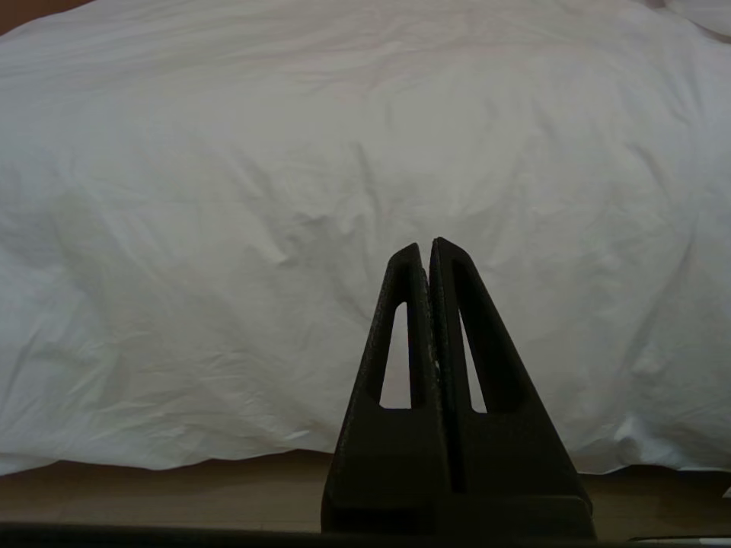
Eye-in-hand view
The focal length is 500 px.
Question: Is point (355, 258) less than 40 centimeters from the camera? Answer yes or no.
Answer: No.

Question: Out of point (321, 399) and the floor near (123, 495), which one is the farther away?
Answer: floor near (123, 495)

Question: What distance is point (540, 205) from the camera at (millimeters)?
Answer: 471

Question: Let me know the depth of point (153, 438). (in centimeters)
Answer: 59.8

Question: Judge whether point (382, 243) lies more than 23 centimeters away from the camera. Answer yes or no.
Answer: Yes.

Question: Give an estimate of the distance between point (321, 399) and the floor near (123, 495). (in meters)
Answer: 0.503

